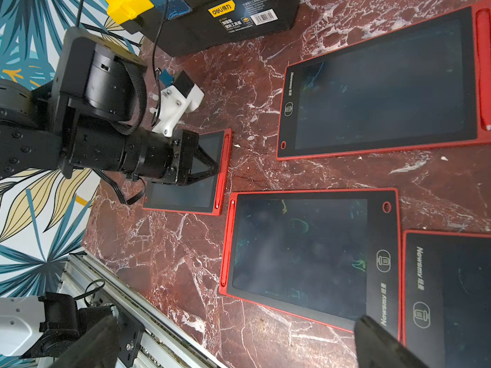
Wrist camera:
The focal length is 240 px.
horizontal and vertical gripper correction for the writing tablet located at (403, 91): Right 0.188 m, up 0.064 m
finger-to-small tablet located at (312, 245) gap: 0.216 m
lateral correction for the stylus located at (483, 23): Right 0.248 m
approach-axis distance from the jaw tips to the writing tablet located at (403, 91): 0.226 m
